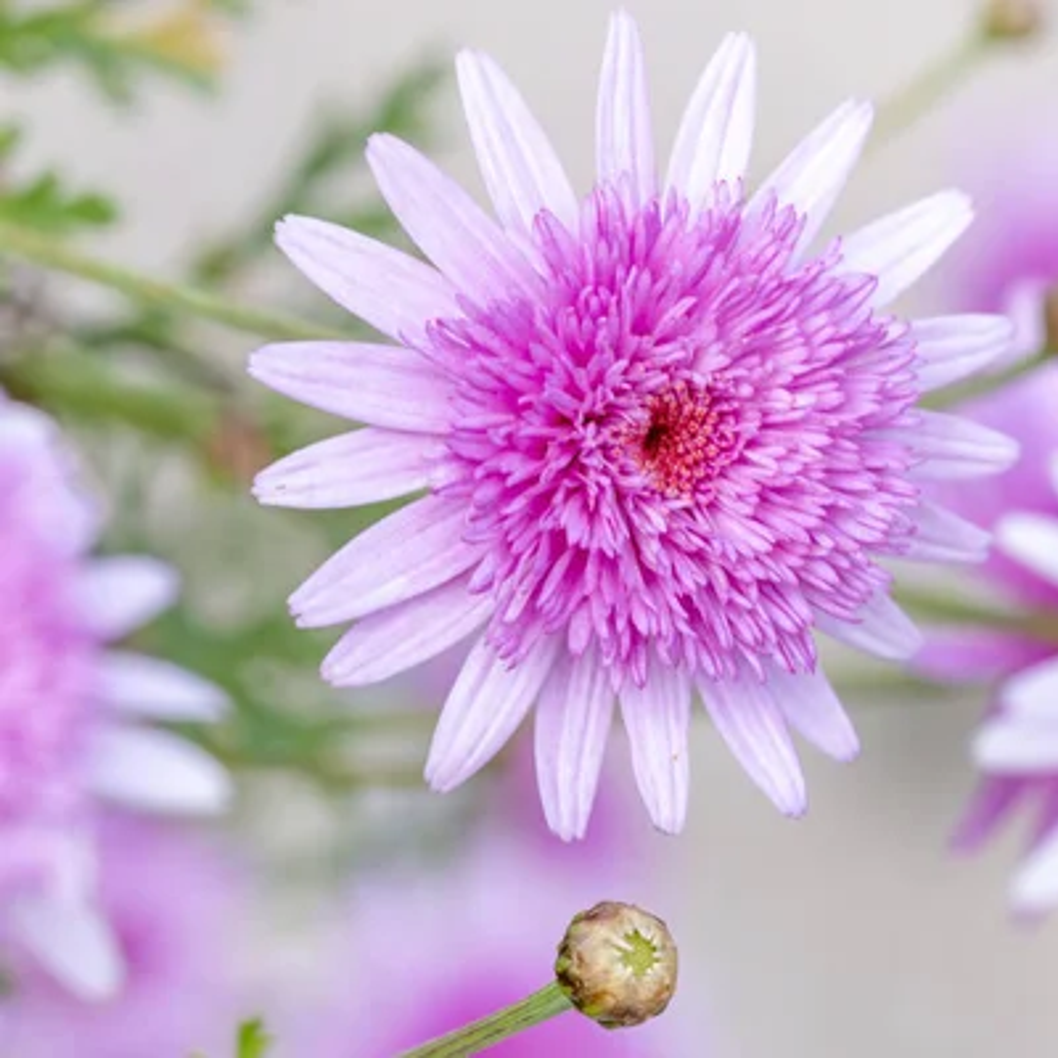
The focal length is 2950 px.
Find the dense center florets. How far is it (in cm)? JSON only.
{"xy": [681, 437], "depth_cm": 19.5}
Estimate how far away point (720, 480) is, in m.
0.20
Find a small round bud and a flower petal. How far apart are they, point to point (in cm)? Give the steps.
Small round bud: at (617, 964), depth ≈ 17.8 cm
Flower petal: at (358, 382), depth ≈ 19.0 cm
Difference across the image ≈ 4.0 cm
Depth difference = 19.0 − 17.8 = 1.2 cm
Distance = √(difference across the image² + depth difference²) = √(4.0² + 1.2²) = 4.2 cm
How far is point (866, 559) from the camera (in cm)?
19.7
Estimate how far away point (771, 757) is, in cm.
19.9
